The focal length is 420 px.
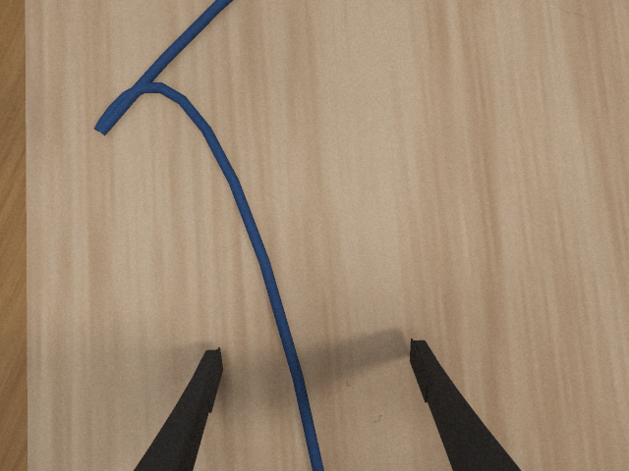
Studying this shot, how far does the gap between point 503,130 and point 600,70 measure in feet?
0.16

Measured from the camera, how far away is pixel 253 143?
16.1 centimetres

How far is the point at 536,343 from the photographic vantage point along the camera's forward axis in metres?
0.16

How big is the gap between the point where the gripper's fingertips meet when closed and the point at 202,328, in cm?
4.2

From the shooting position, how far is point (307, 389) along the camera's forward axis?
6.01 inches

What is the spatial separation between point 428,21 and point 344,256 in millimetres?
102

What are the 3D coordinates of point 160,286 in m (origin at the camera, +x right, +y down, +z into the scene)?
(-0.056, 0.019, 0.154)

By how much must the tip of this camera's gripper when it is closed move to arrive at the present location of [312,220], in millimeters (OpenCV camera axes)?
(-2, -48, 9)

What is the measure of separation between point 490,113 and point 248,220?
0.10m

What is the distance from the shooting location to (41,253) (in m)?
0.15

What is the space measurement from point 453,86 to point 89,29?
5.66 inches

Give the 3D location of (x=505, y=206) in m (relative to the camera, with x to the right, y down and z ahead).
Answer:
(0.074, -0.011, 0.163)

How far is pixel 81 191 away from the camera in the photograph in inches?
6.14

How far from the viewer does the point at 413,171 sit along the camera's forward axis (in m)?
0.16

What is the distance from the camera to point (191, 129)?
6.31 inches

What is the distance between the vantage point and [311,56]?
0.544 ft

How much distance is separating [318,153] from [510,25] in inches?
3.76

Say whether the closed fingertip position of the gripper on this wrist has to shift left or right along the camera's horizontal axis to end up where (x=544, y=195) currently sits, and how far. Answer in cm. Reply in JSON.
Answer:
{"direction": "right", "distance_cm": 9.0}

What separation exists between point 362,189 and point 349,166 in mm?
10

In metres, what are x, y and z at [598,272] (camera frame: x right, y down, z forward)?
(0.109, 0.014, 0.162)

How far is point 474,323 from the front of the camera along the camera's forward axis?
158 mm
